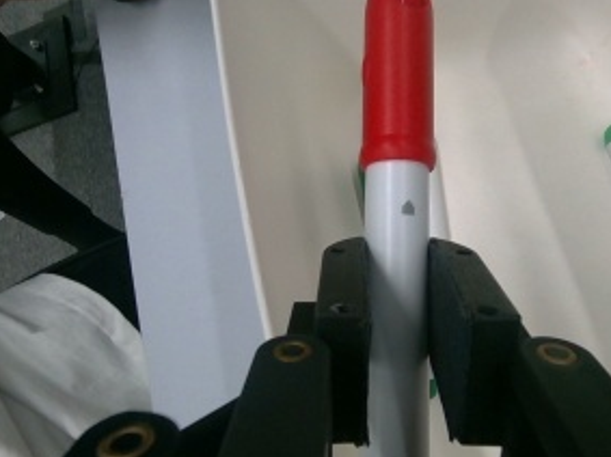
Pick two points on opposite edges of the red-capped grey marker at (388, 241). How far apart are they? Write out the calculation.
True size: about 1.2 cm
Opposite edges: (368, 241), (426, 241)
Size in the image = 426 - 368 = 58 px
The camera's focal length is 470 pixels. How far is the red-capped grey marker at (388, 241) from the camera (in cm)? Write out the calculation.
Depth = focal length * true size / size in the image = 470 * 1.2 / 58 = 9.7 cm
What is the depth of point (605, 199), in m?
0.238
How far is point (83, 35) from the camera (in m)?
1.277
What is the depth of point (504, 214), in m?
0.248
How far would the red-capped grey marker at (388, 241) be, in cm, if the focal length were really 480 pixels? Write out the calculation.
Depth = focal length * true size / size in the image = 480 * 1.2 / 58 = 9.9 cm
